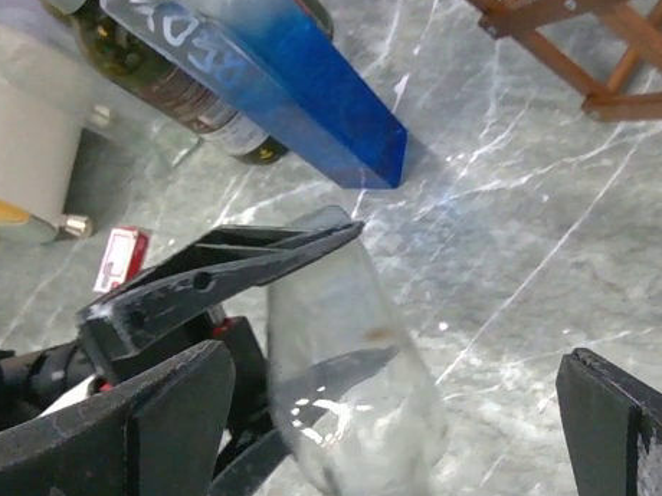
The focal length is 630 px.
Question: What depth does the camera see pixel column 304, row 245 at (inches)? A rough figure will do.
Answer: 12 in

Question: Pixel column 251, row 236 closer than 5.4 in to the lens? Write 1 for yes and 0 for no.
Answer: 0

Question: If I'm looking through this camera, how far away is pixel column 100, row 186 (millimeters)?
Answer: 739 mm

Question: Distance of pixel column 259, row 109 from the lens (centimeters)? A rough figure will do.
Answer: 43 cm

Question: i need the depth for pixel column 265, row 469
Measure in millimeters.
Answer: 282 mm

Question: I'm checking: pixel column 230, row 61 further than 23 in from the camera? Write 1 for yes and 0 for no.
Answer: 0

